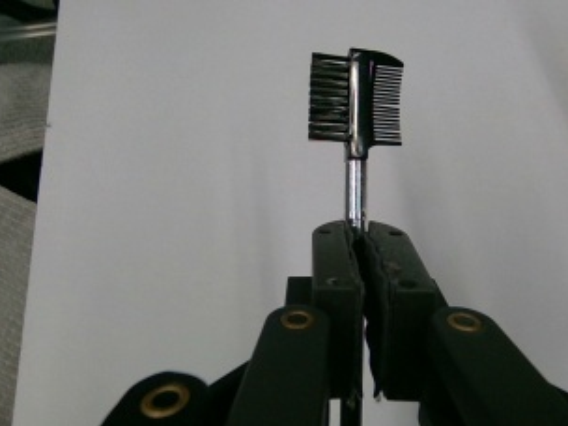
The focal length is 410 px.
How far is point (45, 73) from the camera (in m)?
0.387
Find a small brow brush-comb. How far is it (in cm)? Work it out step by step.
Pixel: (355, 81)
Edges: (352, 226), (356, 49)
Apparent span = √((356 - 352)² + (226 - 49)²) = 177 px
Actual span ≈ 4.7 cm
Depth = focal length · actual span / apparent span = 410 · 4.7 / 177 = 10.9 cm
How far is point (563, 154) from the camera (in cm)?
21.0
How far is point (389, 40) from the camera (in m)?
0.242
